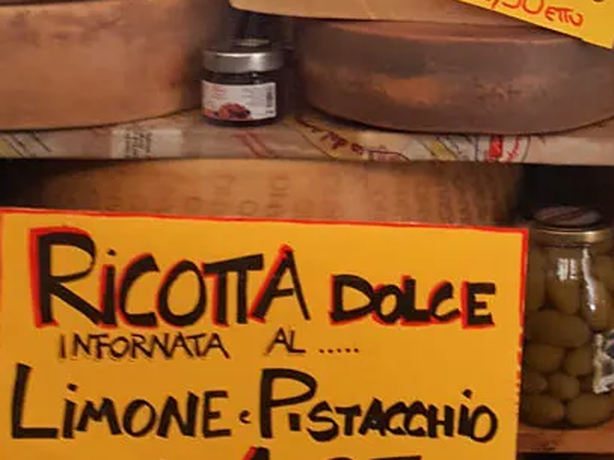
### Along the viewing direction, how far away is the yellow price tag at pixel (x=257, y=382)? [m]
1.218 m

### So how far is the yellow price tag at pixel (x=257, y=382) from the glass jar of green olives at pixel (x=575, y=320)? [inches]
10.5 in

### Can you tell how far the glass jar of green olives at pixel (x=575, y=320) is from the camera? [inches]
51.9 in

